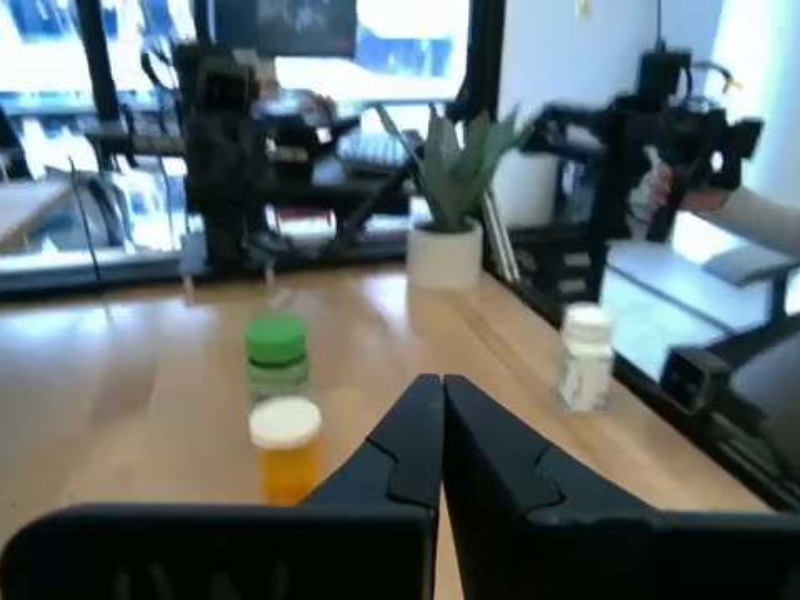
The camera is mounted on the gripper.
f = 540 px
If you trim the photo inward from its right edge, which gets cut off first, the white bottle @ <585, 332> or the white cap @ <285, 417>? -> the white bottle
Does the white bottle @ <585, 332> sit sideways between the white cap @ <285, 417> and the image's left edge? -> no
